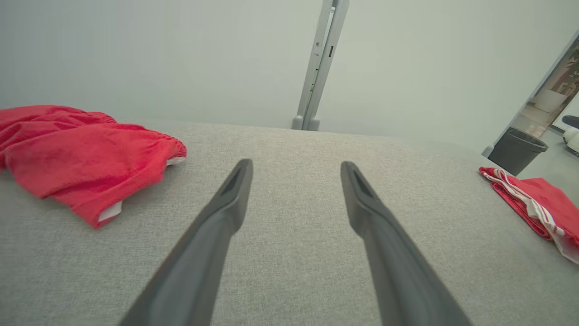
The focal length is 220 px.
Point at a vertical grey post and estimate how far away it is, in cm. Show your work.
Position in the image: (319, 68)
Endpoints: (308, 61), (330, 67)
Size in the image = √((330 − 308)² + (67 − 61)²) = 23 px
Real size ≈ 8.0 cm
Depth = focal length × real size / size in the image = 220 × 8.0 / 23 = 76.5 cm
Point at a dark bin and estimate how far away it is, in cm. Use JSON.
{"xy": [515, 151], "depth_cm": 108.1}
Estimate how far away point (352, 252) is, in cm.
24.9
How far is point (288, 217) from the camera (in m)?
0.27
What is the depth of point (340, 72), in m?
0.79
